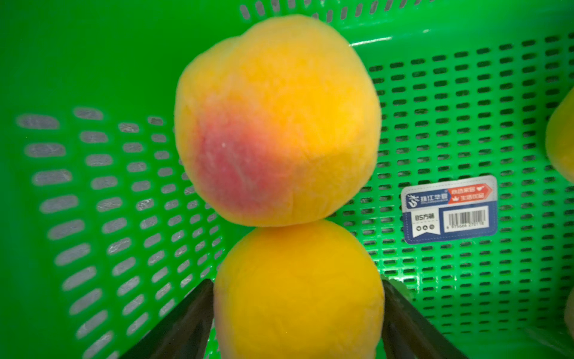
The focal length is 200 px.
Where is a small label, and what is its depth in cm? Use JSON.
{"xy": [449, 211], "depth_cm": 12.2}
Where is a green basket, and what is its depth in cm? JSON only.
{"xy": [114, 238], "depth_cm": 6.9}
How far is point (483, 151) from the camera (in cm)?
12.0
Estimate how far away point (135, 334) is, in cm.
7.6
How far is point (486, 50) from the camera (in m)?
0.110
